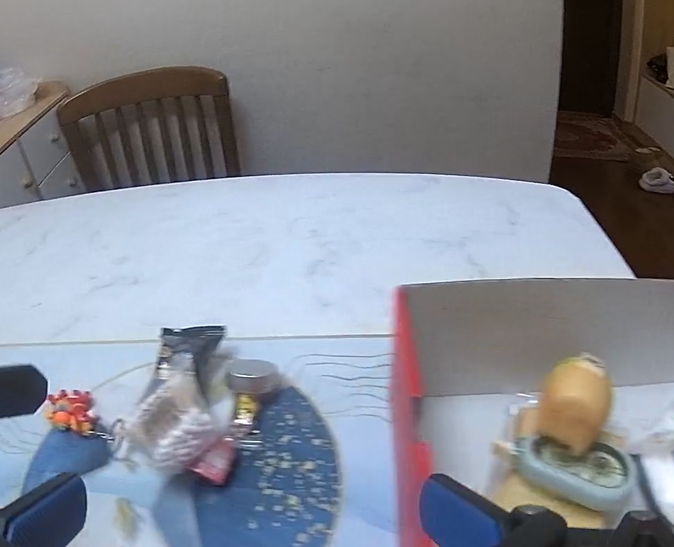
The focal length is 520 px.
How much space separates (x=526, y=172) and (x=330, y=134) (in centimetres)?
57.3

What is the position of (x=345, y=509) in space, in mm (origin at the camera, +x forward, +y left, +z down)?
(317, -9, 155)

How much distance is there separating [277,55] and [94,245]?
82.6cm

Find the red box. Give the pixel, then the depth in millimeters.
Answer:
(409,439), 251 millimeters

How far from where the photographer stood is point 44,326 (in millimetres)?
480

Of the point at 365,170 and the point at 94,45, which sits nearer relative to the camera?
the point at 94,45

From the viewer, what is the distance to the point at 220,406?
389 mm

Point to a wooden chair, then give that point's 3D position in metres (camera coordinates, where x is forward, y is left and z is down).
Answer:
(156, 127), at (1.274, 0.459, -0.398)

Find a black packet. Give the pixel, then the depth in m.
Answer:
(191, 346), 0.397 m

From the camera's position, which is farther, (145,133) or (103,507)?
(145,133)

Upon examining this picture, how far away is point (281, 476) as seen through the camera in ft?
1.11

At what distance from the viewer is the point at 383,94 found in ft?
4.24

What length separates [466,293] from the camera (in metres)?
0.33

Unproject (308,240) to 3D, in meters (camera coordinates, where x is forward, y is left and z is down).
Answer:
(0.565, 0.031, -0.036)

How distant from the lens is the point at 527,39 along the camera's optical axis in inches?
46.94

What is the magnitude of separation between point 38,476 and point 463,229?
1.599 feet

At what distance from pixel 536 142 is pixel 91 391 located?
1332mm

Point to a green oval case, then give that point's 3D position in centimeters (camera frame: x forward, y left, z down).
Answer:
(579, 471), at (28.0, -15.6, 11.4)

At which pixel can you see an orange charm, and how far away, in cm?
(69,412), 37.2 cm

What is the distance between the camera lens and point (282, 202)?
0.63m

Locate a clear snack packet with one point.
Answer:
(173, 429)

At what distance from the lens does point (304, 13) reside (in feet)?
3.80

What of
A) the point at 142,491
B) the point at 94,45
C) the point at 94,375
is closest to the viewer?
the point at 142,491
